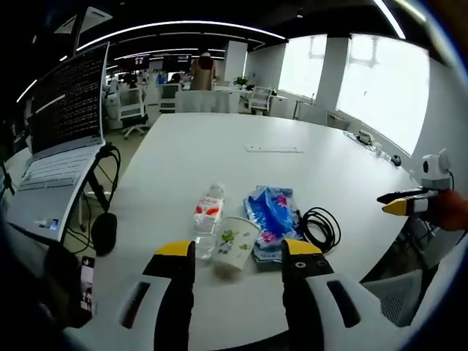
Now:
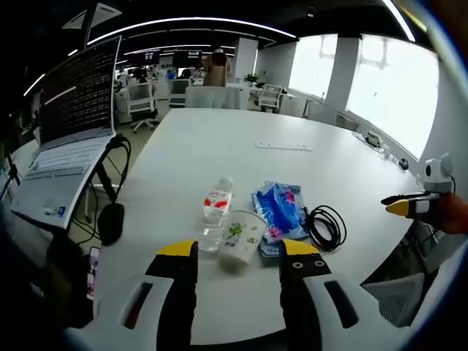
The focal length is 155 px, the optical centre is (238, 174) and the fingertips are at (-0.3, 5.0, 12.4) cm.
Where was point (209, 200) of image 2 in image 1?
[200, 207]
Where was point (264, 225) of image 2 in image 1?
[256, 231]
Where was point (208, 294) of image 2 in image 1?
[203, 300]
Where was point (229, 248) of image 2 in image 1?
[223, 256]
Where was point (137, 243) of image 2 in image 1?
[131, 253]
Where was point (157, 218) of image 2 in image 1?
[150, 227]
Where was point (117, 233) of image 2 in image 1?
[111, 243]
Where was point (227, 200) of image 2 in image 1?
[219, 207]
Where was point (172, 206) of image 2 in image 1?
[164, 214]
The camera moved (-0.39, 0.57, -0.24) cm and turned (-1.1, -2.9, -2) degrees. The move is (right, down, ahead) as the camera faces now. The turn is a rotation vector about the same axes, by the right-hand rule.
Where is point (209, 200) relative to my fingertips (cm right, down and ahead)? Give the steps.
Match in image 1: (200, 207)
Lens distortion: small
Without the rotation = (200, 207) rotated by (1.1, 2.9, 2) degrees = (207, 202)
Shift in x = 207 − 209 = -2 px, too small to triangulate
Estimated depth ≈ 28.6 cm
Right of the camera ≈ -5.5 cm
Down from the camera ≈ 4.9 cm
From the fingertips = (right, down, depth) − fingertips = (-5.5, 4.9, 28.6) − (-0.3, 5.0, 12.4) = (-5.2, -0.1, 16.2) cm
Is that point where the fingertips would close? no
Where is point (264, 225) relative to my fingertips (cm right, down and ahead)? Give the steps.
Match in image 1: (256, 231)
Lens distortion: small
Without the rotation = (256, 231) rotated by (1.1, 2.9, 2) degrees = (262, 229)
Shift in y = 229 − 225 = 4 px, too small to triangulate
Estimated depth ≈ 25.4 cm
Right of the camera ≈ 4.5 cm
Down from the camera ≈ 8.9 cm
From the fingertips = (right, down, depth) − fingertips = (4.5, 8.9, 25.4) − (-0.3, 5.0, 12.4) = (4.8, 3.9, 13.0) cm
Is that point where the fingertips would close? no
